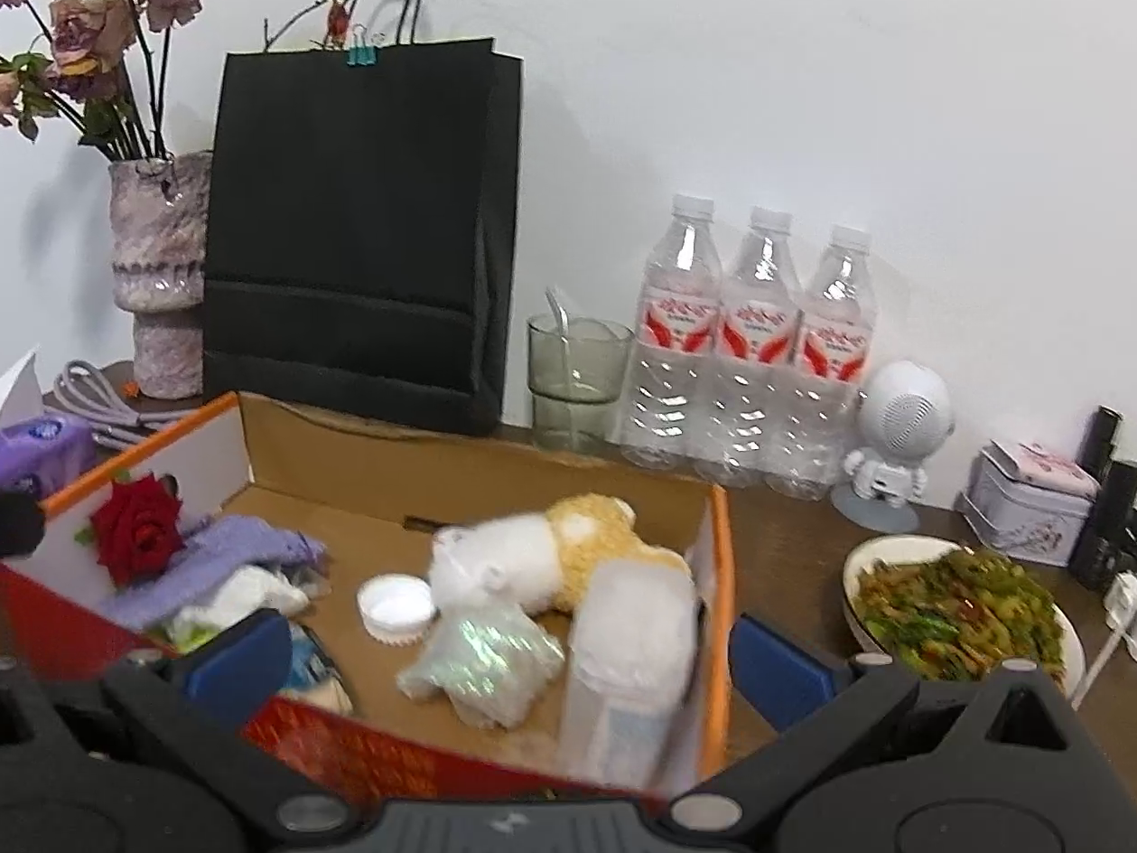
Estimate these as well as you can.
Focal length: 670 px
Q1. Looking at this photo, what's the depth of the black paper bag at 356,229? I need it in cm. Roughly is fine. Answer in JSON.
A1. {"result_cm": 48}

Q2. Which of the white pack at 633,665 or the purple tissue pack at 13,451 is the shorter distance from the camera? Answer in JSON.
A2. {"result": "white pack"}

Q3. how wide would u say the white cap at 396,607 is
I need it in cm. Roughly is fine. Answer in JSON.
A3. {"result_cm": 4}

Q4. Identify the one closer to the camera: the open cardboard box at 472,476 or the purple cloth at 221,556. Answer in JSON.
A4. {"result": "purple cloth"}

